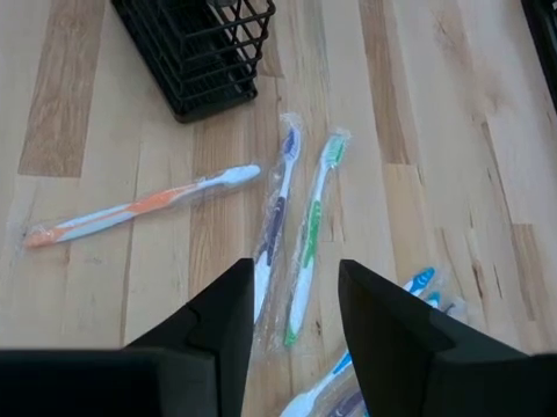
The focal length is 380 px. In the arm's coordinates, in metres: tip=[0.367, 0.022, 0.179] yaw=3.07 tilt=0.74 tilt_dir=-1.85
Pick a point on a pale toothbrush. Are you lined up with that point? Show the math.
Pale toothbrush: pixel (293, 143)
Spot straight below the gripper: (227, 321)
Offset right in the image: about 0.050 m
Offset up in the image: about 0.152 m
Image right, in the arm's axes = (cos(yaw), sin(yaw)) = (cos(3.07), sin(3.07)) = (-0.997, 0.072)
Image up, in the arm's axes = (-sin(yaw), cos(yaw)) = (-0.072, -0.997)
Move = offset right * image right + offset up * image up = 0.050 * (-0.997, 0.072) + 0.152 * (-0.072, -0.997) = (-0.061, -0.148) m
Target = tip + move = (0.367, 0.022) + (-0.061, -0.148) = (0.306, -0.126) m
Length of the move = sqrt((-0.061)^2 + (-0.148)^2) = 0.160 m
Lined up (within 0.02 m)? 0.160 >= 0.02, so no
